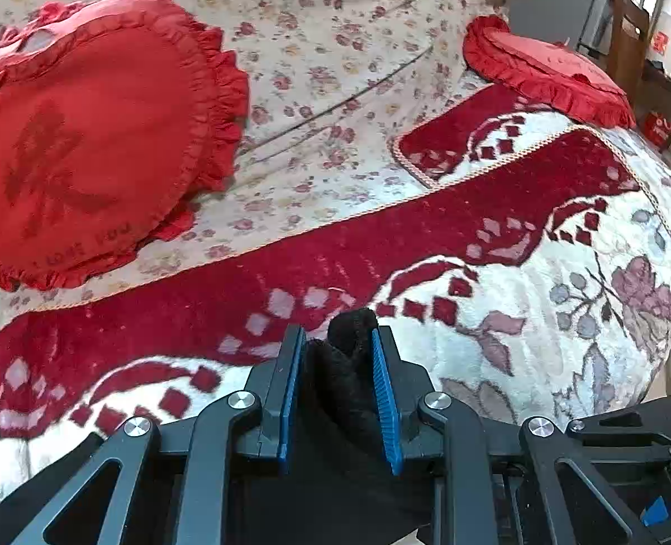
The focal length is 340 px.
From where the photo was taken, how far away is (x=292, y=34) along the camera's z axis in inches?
17.14

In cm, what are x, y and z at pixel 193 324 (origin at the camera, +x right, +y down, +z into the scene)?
(-11.9, 4.4, 27.1)

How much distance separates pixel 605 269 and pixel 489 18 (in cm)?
63.3

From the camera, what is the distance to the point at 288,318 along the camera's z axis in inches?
11.18

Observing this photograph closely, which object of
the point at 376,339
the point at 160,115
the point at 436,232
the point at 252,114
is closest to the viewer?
the point at 376,339

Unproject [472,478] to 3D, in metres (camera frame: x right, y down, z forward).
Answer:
(0.027, 0.041, 0.055)

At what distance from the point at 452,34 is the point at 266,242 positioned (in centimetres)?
56.4

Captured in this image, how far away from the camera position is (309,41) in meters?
0.445

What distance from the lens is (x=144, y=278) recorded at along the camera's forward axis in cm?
32.9

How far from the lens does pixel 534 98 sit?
0.496m

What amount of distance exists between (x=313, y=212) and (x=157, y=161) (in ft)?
0.649

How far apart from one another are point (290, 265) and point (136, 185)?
0.186m

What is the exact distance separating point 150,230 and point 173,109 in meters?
0.142

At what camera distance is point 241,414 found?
74mm

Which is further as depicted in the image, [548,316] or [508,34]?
[508,34]

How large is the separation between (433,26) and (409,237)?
0.471 m

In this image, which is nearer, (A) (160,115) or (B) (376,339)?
(B) (376,339)

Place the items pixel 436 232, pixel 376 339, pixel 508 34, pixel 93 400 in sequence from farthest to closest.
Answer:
pixel 508 34
pixel 436 232
pixel 93 400
pixel 376 339

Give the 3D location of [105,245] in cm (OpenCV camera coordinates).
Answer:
(-25.4, -2.7, 31.8)

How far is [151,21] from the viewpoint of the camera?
0.229 meters

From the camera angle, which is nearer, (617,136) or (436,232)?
(436,232)

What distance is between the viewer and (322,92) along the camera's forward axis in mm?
462

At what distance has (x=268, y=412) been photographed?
0.250 feet
